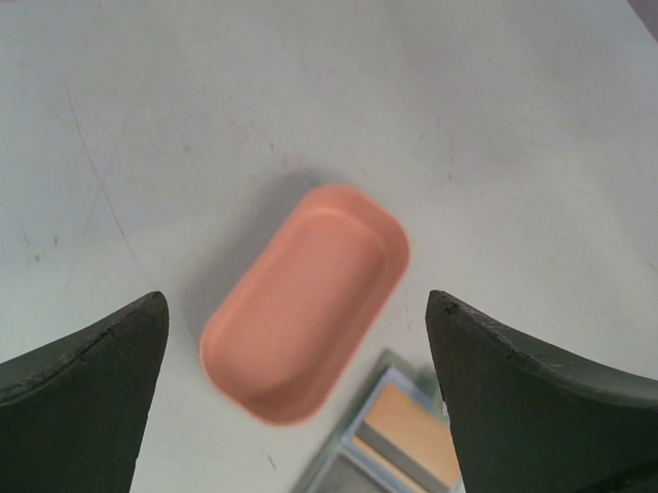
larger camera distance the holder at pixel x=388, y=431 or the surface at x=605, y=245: The surface at x=605, y=245
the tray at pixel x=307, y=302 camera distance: 37 centimeters
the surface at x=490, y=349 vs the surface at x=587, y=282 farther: The surface at x=587, y=282
